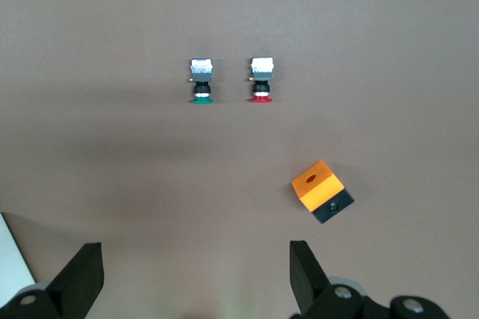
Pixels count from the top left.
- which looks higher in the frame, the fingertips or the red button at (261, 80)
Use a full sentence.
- The red button at (261, 80) is higher in the frame.
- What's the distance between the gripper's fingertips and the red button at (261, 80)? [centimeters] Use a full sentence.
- The distance separating the red button at (261, 80) from the fingertips is 43.1 cm.
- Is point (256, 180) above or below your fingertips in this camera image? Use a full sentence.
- Point (256, 180) appears above the fingertips in the camera image.
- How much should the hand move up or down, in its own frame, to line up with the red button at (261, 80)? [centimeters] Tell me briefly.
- It's 10.1 cm up in the gripper's frame.
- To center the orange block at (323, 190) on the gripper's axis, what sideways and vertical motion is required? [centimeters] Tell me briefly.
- The gripper should go 19.4 cm right and 8.4 cm down.
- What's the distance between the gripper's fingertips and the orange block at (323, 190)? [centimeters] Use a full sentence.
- The distance separating the orange block at (323, 190) from the fingertips is 42.4 cm.
